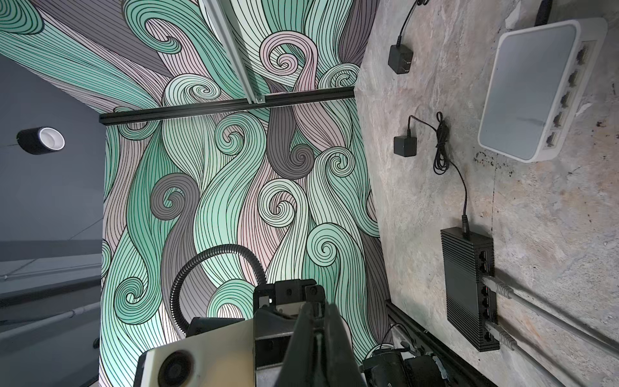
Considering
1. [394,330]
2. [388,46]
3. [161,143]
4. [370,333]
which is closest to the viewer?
[388,46]

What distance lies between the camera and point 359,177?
822mm

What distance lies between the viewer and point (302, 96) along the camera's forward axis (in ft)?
2.789

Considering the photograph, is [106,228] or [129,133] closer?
[106,228]

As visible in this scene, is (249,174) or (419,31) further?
(249,174)

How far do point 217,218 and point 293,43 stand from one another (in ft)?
1.955

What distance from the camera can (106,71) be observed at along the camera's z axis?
2.110 feet

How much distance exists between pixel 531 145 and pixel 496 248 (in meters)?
0.134

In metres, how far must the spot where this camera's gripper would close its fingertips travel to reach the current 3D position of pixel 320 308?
0.118

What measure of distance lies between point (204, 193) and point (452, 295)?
2.590ft

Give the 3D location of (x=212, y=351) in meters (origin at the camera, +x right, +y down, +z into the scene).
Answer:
(-0.080, 0.114, 0.163)

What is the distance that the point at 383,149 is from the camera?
1.984 ft

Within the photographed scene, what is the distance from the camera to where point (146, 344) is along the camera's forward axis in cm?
70.7

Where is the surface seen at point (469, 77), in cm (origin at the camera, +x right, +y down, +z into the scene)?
(19.6, -13.9, 28.5)

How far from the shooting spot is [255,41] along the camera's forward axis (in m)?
0.618

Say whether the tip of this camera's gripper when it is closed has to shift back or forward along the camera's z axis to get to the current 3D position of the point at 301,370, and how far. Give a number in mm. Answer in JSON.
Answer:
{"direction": "back", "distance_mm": 34}

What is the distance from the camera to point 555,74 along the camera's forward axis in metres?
0.173

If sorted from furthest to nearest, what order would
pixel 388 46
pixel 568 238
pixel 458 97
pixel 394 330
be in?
pixel 394 330
pixel 388 46
pixel 458 97
pixel 568 238

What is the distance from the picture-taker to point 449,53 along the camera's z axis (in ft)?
1.030

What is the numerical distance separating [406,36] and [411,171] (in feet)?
0.805

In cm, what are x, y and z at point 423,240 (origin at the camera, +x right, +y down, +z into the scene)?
(21.5, 9.6, 44.9)

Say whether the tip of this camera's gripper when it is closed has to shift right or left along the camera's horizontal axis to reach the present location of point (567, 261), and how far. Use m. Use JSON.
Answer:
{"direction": "right", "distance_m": 0.228}

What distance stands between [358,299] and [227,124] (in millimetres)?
774

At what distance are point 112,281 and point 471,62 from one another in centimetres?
109.9

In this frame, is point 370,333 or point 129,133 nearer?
point 370,333

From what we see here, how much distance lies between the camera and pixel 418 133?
42.2 centimetres

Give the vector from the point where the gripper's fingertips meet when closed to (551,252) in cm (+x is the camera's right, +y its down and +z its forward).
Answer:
(22.7, 0.6, 11.7)
